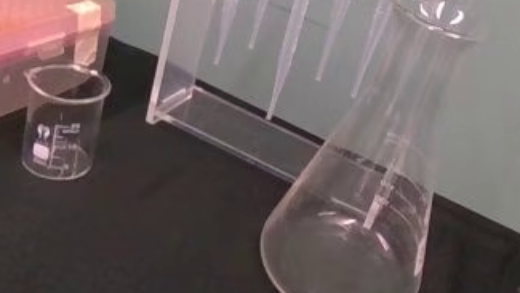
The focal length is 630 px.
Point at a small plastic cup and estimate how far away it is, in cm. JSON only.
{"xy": [69, 93], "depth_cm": 32.7}
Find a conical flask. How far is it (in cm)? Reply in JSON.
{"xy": [343, 242], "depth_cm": 32.6}
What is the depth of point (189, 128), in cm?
39.6
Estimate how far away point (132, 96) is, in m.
0.41
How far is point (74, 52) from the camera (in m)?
0.38
